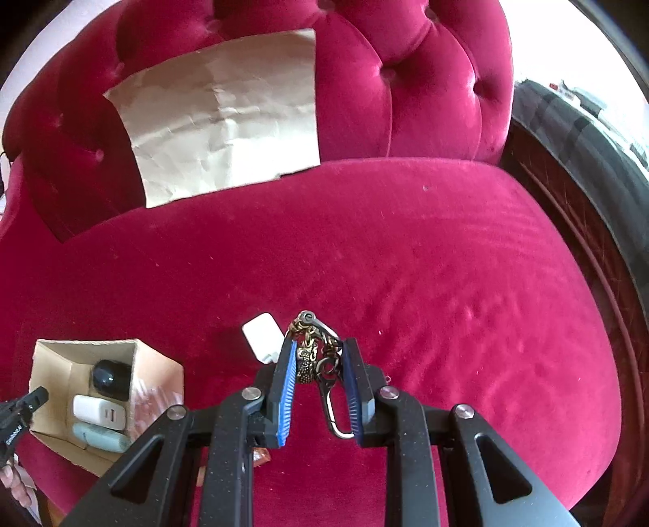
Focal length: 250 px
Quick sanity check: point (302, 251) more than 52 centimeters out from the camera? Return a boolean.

False

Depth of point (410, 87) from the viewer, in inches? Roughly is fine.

11 inches.

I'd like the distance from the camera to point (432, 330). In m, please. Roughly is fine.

0.21 meters.

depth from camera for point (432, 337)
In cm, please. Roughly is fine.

20 centimeters.

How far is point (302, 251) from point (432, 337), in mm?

154 millimeters.

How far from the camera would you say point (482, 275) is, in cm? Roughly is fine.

23 centimeters.

